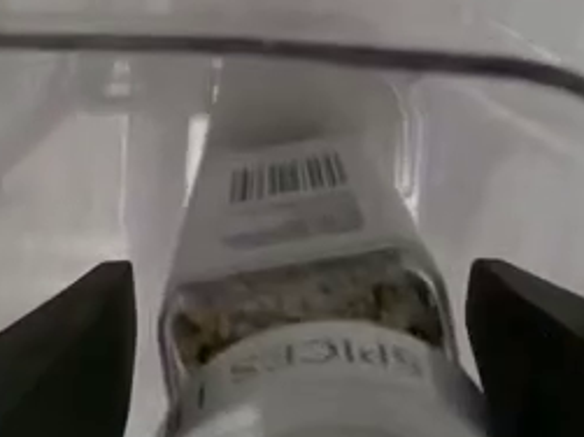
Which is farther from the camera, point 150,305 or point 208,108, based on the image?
point 150,305

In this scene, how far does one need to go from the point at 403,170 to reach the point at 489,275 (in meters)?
0.095

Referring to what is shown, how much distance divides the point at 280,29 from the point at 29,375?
12.8cm

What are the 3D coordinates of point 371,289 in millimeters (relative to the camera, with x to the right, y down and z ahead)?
(11, 10, 109)

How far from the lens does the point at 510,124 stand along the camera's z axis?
0.191 metres

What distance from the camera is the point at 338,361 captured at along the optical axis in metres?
0.088

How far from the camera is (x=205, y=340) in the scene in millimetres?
106

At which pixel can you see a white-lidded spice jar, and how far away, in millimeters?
[303, 373], 87 millimeters

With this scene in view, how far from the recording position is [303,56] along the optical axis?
18.3 centimetres

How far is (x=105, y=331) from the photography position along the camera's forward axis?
88 mm

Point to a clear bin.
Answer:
(575, 112)

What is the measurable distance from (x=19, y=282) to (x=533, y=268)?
13.9 cm

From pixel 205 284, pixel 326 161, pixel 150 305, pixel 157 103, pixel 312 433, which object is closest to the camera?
pixel 312 433

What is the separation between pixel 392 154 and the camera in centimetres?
19.4

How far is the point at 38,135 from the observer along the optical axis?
0.618 ft

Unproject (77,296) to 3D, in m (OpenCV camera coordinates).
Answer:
(-0.026, 0.009, 0.092)

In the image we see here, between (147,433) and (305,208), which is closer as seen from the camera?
(305,208)

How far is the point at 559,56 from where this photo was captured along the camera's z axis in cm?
18.6

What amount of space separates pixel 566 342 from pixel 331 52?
116 mm
